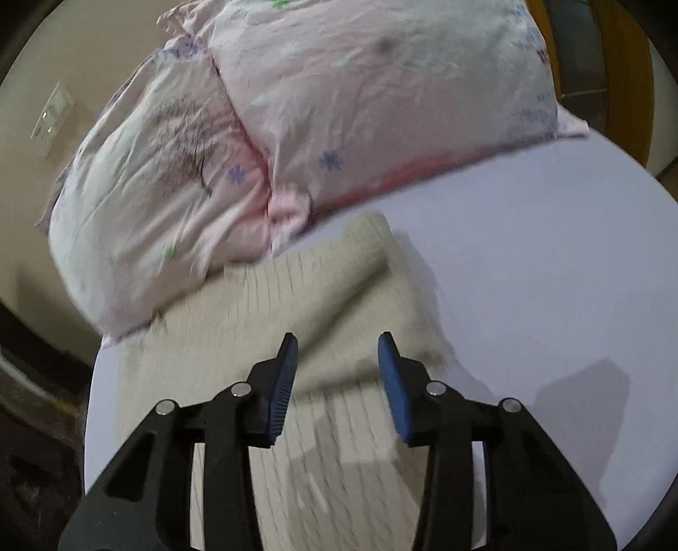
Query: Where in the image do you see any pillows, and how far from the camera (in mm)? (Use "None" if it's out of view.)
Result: column 296, row 127, 242 millimetres
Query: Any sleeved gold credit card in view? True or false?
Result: False.
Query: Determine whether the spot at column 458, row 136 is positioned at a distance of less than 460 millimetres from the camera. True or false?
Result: True.
